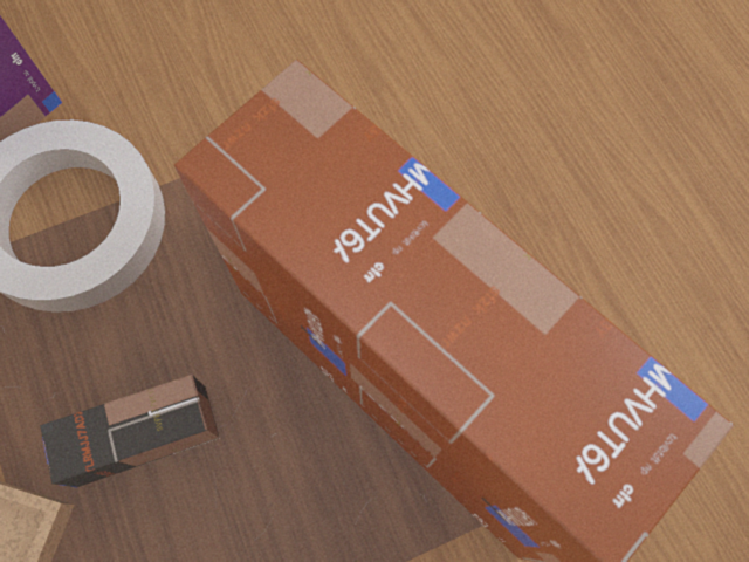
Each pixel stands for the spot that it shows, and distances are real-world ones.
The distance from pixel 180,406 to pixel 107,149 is 169 millimeters.
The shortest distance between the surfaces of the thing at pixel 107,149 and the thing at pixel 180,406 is 69 millimeters.
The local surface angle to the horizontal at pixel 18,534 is 0°.
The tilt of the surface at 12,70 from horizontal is 90°.
